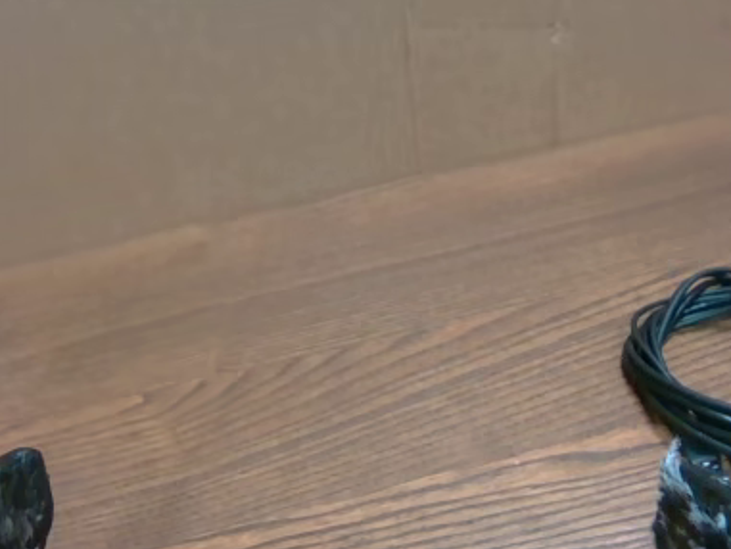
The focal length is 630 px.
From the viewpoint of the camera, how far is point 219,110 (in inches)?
22.46

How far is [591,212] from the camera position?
1.675 feet

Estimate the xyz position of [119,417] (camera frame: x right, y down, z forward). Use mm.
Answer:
(-150, 87, 379)

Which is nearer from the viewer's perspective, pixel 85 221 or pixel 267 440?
pixel 267 440

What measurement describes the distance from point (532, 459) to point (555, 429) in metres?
0.02

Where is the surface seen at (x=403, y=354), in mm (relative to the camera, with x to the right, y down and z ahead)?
(24, 49, 390)

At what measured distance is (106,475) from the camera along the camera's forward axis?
0.34 meters

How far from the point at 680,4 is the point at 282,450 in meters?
0.56

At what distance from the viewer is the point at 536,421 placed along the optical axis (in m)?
0.33

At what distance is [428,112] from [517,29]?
0.11 metres

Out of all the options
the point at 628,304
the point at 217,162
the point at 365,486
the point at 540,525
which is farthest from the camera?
the point at 217,162

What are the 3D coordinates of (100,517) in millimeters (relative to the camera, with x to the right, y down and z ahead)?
(-134, 123, 315)

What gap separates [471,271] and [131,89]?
340 millimetres

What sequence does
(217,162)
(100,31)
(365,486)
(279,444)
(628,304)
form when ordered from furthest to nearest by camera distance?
(217,162) → (100,31) → (628,304) → (279,444) → (365,486)

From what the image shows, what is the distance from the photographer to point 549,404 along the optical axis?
33.4 centimetres

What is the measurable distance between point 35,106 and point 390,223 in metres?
0.33

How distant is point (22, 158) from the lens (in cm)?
55.9

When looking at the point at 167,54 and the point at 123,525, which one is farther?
the point at 167,54

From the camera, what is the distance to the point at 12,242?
59.2 cm

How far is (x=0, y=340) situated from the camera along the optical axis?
0.48 metres

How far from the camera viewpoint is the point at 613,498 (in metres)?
0.28

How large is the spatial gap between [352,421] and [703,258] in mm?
271

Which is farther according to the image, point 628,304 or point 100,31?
point 100,31
